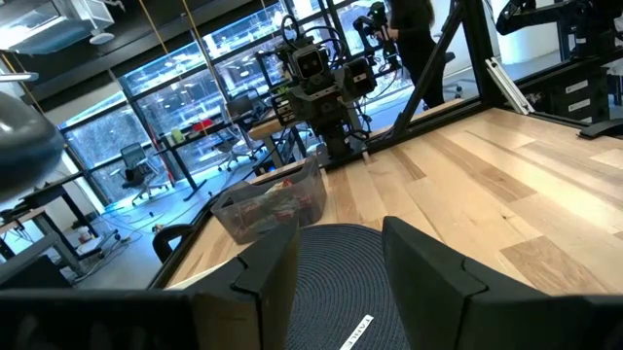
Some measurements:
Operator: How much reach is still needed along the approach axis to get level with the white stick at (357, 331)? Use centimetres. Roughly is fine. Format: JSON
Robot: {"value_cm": 14}
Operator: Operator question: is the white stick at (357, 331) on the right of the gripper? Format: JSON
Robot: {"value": true}
